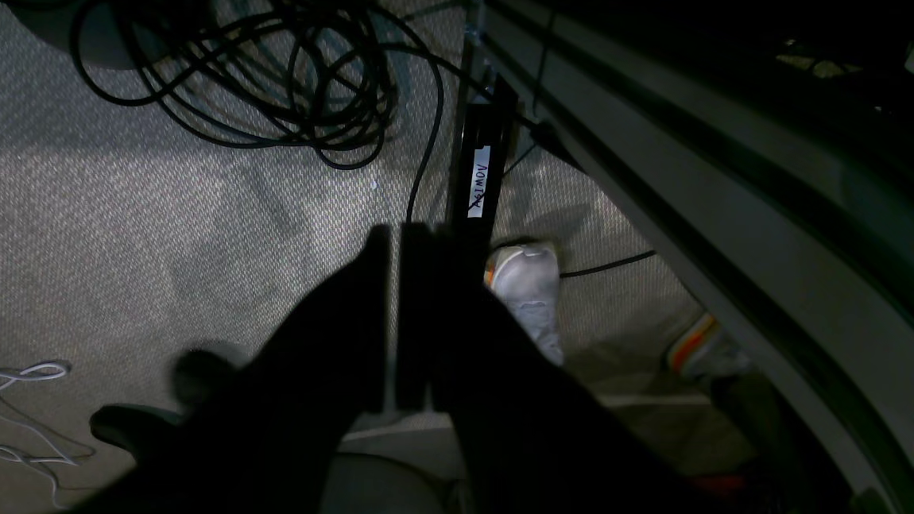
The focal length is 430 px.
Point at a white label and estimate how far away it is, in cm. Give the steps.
Location: (481, 160)
Endpoints: (474, 217), (483, 147)
Size in pixels = √((483 − 474)² + (217 − 147)²) = 71 px
Actual size ≈ 10.3 cm
Distance from the camera = focal length × actual size ÷ size in pixels = 430 × 10.3 ÷ 71 = 62.4 cm
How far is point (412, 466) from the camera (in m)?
1.299
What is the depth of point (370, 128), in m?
0.620
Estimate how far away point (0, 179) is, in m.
0.658
